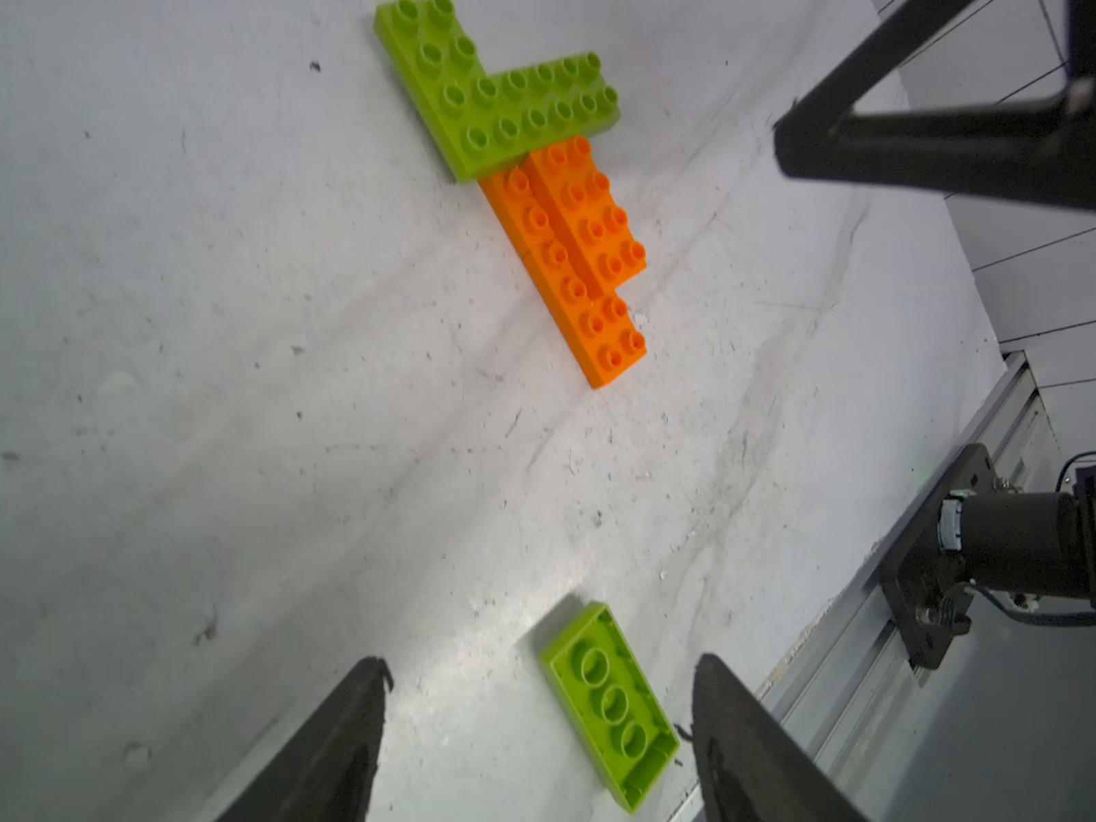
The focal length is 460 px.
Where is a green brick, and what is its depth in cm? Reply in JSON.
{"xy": [591, 669], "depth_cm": 17.8}
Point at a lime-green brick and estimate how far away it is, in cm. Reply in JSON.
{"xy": [559, 98], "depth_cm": 19.7}
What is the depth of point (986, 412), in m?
0.419
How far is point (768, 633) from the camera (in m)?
0.241
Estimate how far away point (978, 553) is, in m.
0.310
